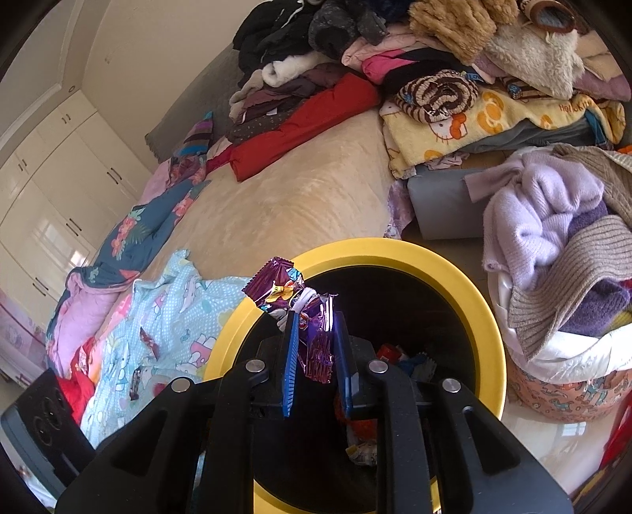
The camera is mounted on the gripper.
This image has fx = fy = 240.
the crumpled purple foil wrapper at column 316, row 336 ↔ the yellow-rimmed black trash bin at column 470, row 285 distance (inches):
4.6
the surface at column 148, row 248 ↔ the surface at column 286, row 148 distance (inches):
27.8
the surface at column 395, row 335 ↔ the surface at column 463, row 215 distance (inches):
16.8
